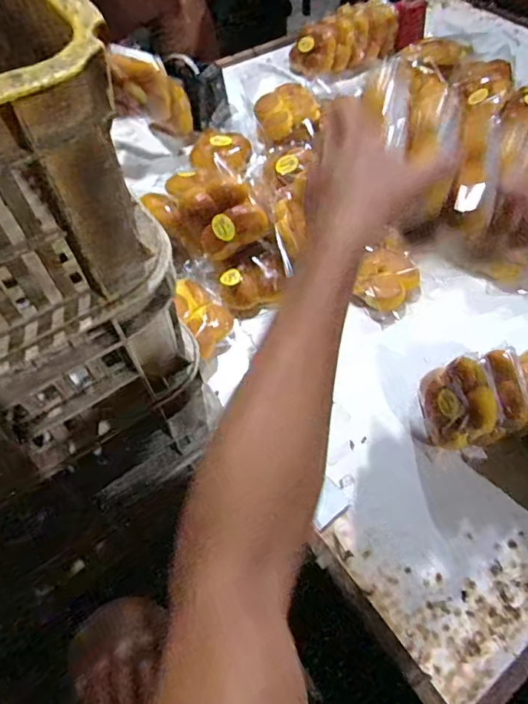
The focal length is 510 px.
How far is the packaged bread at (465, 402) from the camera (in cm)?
65.2
